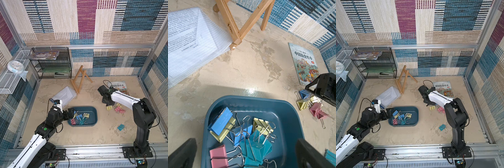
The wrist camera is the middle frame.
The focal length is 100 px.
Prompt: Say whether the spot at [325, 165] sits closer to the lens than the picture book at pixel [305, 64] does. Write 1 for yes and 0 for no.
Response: 1

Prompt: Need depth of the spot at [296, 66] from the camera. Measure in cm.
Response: 51 centimetres.

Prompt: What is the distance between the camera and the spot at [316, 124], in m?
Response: 0.43 metres.

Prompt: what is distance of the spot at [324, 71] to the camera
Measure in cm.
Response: 67 centimetres.

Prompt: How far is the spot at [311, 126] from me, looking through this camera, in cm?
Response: 40 centimetres.

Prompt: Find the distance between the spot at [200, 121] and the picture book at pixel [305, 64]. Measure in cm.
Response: 55 centimetres.

